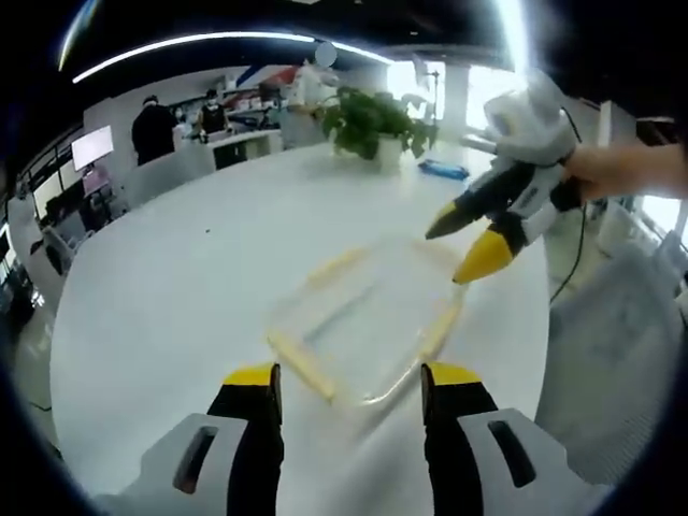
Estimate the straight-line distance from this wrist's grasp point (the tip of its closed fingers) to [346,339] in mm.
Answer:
96

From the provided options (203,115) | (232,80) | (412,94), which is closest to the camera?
(412,94)

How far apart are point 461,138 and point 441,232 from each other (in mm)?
4144

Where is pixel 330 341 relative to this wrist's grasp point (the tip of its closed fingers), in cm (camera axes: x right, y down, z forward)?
(-1.7, 2.9, 9.0)

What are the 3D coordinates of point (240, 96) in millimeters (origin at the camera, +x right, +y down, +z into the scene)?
(-2152, -3206, 3215)

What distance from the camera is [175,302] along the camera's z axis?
250 mm

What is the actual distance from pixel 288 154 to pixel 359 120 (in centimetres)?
56.6

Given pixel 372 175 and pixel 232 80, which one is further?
pixel 232 80

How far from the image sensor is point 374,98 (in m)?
0.584

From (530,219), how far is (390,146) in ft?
2.014

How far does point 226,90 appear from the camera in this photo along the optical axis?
289.1 cm

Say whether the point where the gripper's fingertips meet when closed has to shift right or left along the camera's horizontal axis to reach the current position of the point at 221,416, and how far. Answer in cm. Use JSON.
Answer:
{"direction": "left", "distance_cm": 4.1}

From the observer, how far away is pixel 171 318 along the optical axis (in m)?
0.227

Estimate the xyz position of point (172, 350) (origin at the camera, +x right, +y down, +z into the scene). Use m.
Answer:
(-0.208, 0.106, 0.190)

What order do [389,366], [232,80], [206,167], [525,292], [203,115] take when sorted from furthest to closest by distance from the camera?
[232,80]
[203,115]
[206,167]
[525,292]
[389,366]

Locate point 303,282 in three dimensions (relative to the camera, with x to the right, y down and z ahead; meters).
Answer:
(-0.060, 0.028, 0.290)

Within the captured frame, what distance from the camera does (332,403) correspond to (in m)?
0.166

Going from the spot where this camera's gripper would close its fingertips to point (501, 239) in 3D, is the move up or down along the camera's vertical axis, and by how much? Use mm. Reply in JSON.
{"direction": "up", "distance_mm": 66}

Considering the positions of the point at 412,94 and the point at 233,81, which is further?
the point at 233,81

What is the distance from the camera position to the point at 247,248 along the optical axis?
352 millimetres

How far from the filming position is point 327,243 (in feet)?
1.187

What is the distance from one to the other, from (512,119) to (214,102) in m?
3.990

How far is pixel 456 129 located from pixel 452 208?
443.5 cm

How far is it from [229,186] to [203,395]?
2.184ft

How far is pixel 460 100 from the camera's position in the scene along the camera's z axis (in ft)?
10.149

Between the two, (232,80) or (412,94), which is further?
(232,80)

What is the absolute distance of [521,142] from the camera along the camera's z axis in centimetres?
12.9
